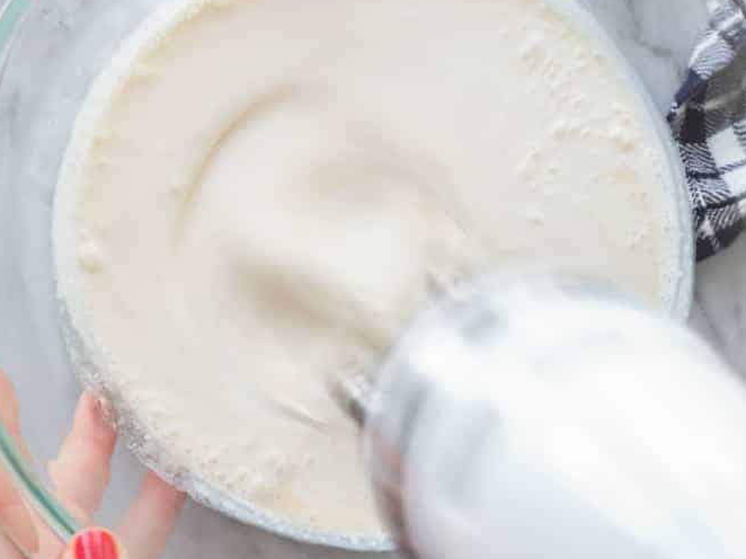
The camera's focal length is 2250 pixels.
From the viewpoint of this photo, the white cream in bowl is 63.3 centimetres away.
The depth of the electric hand mixer at (641, 555) is 42.9 centimetres.
